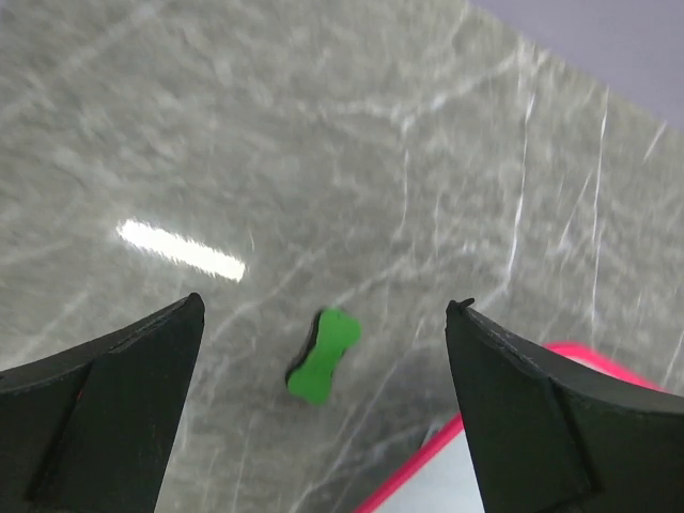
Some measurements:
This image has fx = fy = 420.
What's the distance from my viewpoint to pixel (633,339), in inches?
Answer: 17.7 in or so.
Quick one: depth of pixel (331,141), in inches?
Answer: I'd estimate 14.4 in.
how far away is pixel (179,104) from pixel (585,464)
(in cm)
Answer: Straight line: 35.0 cm.
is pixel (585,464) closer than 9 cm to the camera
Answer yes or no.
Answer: yes
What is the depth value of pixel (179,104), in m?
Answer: I'd say 0.331 m.
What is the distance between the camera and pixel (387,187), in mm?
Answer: I'd say 378 mm.
